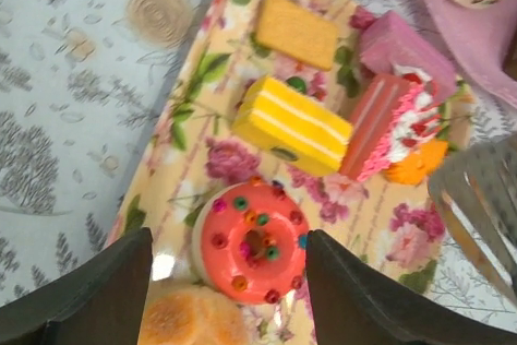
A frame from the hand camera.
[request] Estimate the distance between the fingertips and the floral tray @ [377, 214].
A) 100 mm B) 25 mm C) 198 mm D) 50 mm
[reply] C
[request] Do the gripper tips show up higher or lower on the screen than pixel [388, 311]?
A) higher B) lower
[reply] A
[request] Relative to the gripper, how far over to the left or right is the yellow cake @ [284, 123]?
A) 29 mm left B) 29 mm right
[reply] B
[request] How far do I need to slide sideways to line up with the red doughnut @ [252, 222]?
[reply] 10 mm right
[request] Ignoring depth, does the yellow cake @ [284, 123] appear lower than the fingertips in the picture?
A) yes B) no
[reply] B
